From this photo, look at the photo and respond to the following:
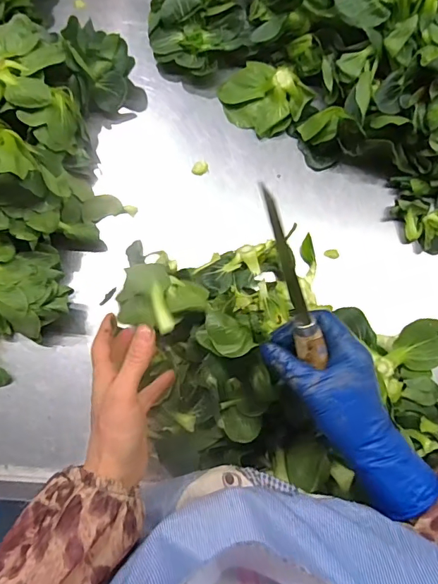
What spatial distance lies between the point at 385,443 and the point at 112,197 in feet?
1.310

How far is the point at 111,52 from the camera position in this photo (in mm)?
540

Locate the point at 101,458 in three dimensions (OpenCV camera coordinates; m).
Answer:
(-0.083, 0.118, 0.317)

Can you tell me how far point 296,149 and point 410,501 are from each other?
41.5 cm

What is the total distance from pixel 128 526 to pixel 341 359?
19.4cm

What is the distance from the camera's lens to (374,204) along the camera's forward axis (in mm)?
570

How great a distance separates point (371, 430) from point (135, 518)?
183 mm

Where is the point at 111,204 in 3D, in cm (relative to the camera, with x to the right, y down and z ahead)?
(-13.0, -10.6, 54.4)

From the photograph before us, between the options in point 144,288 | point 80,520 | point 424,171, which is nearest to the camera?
point 80,520

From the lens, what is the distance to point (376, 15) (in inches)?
19.91

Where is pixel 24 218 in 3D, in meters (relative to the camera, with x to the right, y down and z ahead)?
(-0.203, -0.077, 0.468)

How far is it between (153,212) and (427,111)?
336 mm

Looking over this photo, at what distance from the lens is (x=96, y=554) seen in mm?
299

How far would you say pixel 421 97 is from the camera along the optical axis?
49.8 centimetres

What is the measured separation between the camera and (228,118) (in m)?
0.580

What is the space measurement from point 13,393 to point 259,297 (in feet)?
0.954

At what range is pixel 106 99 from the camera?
557 mm

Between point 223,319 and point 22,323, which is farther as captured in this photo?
point 22,323

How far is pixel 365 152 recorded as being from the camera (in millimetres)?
560

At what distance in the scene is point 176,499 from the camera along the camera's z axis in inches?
15.35

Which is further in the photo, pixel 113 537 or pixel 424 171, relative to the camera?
pixel 424 171

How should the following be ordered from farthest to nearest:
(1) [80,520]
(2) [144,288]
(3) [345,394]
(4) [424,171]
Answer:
1. (4) [424,171]
2. (2) [144,288]
3. (3) [345,394]
4. (1) [80,520]
